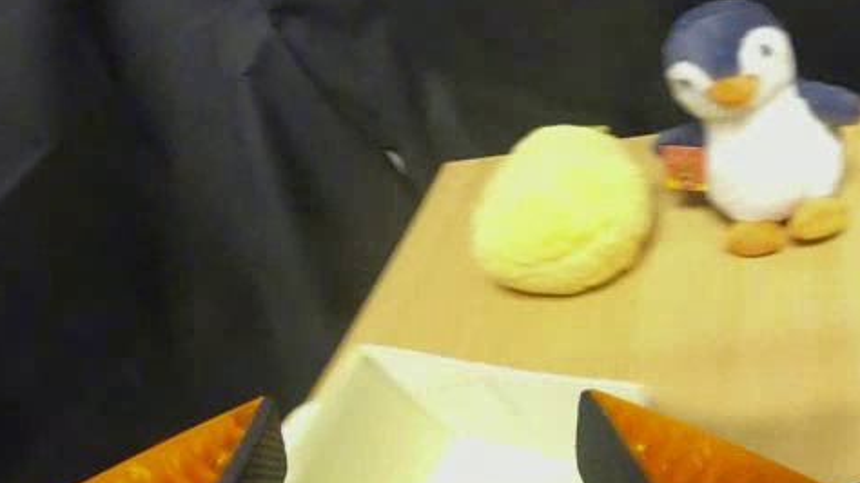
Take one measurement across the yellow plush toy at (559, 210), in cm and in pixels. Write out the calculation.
True size ~ 14.5 cm
Endpoints: (476, 210), (652, 210)
Size in pixels = 652 - 476 = 176 px
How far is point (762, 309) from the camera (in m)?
0.39
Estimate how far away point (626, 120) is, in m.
0.80
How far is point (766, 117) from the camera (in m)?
0.39
